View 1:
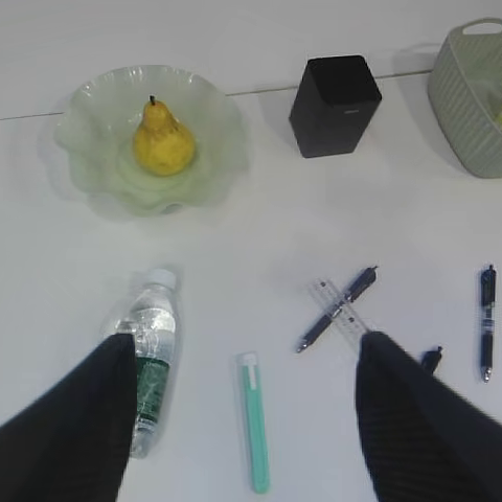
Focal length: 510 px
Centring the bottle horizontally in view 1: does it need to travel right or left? right
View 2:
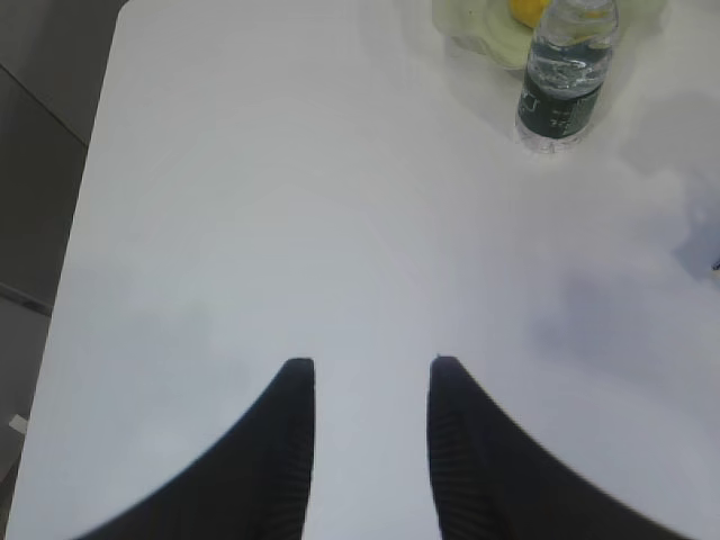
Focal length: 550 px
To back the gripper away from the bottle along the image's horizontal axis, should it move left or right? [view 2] left
